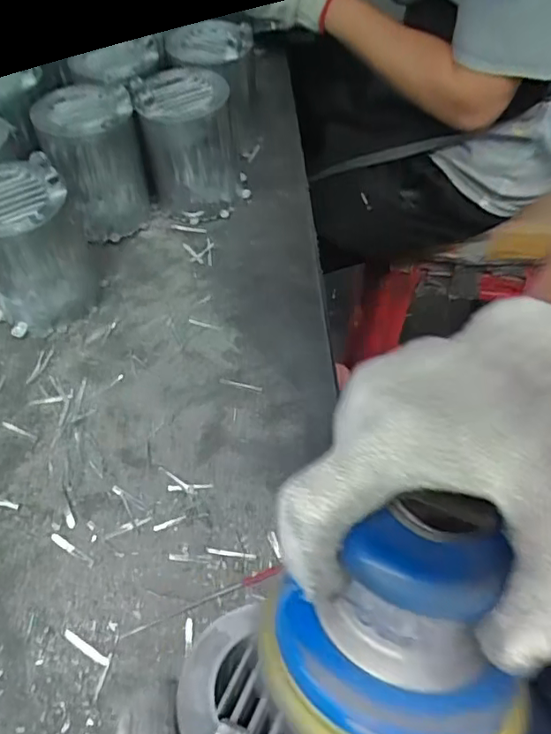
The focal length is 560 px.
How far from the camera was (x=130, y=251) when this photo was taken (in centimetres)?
55.4

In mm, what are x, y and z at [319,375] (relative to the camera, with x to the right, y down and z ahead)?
(36, 7, 460)

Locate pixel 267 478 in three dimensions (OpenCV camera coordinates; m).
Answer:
(-0.006, 0.082, 0.410)

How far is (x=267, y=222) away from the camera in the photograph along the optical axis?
0.58 m

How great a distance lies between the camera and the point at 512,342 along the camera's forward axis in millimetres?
234

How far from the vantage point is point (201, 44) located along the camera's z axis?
1.844ft

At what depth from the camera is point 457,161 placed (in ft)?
2.48

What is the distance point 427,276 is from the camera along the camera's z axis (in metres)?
1.00

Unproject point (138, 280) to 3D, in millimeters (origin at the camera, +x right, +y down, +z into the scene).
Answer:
(-129, -81, 525)

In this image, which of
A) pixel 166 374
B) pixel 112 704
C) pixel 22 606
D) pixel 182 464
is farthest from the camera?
pixel 166 374

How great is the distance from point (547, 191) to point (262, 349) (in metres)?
0.58

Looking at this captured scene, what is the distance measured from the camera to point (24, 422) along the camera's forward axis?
0.44 m

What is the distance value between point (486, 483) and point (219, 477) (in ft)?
0.80

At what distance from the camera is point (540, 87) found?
0.67 m

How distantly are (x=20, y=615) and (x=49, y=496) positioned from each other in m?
0.08

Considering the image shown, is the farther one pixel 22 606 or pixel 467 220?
pixel 467 220

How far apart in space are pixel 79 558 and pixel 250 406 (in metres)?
0.16

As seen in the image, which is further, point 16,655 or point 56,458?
point 56,458

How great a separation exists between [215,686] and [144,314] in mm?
343

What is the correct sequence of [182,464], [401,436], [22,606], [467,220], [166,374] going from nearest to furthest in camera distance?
[401,436]
[22,606]
[182,464]
[166,374]
[467,220]

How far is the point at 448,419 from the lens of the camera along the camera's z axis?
0.668 feet

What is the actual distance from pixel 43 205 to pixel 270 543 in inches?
11.98

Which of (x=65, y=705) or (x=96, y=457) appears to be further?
(x=96, y=457)
